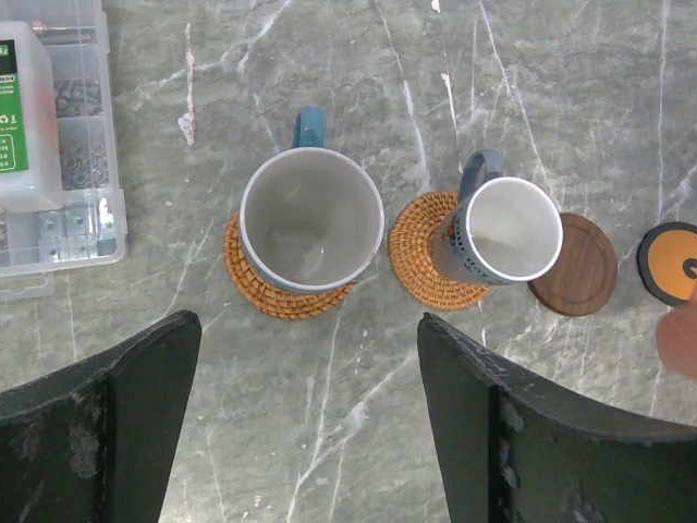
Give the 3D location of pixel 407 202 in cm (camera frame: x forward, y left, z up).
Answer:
(39.8, -4.9, 5.0)

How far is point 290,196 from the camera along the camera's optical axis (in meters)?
0.318

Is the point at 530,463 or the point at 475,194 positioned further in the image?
the point at 475,194

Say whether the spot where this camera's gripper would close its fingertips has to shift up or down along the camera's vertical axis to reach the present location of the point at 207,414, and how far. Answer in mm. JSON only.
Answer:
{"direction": "down", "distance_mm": 93}

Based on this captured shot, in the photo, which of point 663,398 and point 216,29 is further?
point 663,398

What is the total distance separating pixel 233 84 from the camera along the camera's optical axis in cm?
37.9

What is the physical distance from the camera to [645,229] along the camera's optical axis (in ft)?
1.469

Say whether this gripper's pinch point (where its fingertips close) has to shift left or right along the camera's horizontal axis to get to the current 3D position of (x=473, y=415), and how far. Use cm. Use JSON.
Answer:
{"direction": "right", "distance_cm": 3.9}

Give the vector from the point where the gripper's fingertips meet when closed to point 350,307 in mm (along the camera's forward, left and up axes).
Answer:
(223, -14, -18)

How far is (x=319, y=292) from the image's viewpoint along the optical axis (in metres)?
0.264

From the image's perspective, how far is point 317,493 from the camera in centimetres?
34.5

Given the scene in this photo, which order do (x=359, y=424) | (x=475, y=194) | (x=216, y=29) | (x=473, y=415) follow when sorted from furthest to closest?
(x=216, y=29) > (x=359, y=424) > (x=475, y=194) > (x=473, y=415)

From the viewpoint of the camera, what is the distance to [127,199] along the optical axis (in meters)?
0.347

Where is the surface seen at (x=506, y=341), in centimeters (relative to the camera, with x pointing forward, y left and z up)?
(39.8, -13.2, -6.7)

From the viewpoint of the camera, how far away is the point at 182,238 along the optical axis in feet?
1.151

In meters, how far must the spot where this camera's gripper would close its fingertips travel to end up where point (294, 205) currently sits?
0.197

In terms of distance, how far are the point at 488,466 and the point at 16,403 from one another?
82 mm

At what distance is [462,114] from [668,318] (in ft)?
0.742

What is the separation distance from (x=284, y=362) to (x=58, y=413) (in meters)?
0.289

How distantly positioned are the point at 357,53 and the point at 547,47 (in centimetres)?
18.8

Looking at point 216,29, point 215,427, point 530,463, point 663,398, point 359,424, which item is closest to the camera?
point 530,463

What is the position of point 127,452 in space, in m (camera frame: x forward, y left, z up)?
(0.093, 0.045, -0.039)

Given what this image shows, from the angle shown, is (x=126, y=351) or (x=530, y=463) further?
(x=126, y=351)

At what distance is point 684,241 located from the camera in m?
0.452

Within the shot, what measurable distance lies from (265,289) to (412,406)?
0.483 ft

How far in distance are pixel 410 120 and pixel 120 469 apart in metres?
0.372

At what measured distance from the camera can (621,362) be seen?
0.419 meters
